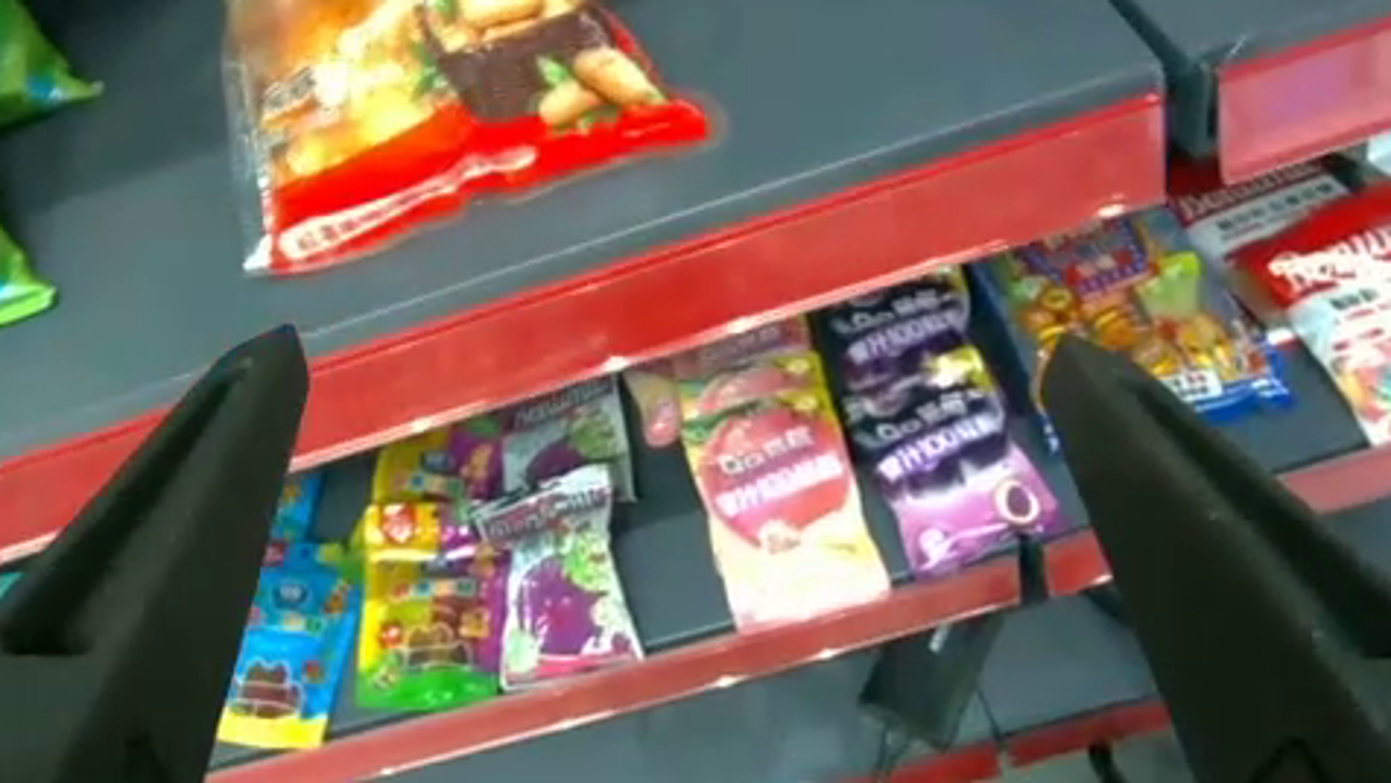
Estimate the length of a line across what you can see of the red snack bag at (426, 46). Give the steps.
Real size ≈ 15.2 cm
Endpoints: (232, 70), (618, 24)
Apparent size = √((618 − 232)² + (70 − 24)²) = 389 px
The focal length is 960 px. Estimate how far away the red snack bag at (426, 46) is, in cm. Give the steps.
Distance from the camera = focal length × real size ÷ apparent size = 960 × 15.2 ÷ 389 = 37.5 cm
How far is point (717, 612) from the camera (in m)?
0.69
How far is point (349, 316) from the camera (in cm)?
35.3
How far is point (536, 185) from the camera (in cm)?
36.5
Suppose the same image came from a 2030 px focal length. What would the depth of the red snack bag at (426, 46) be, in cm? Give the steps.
Distance from the camera = focal length × real size ÷ apparent size = 2030 × 15.2 ÷ 389 = 79.3 cm
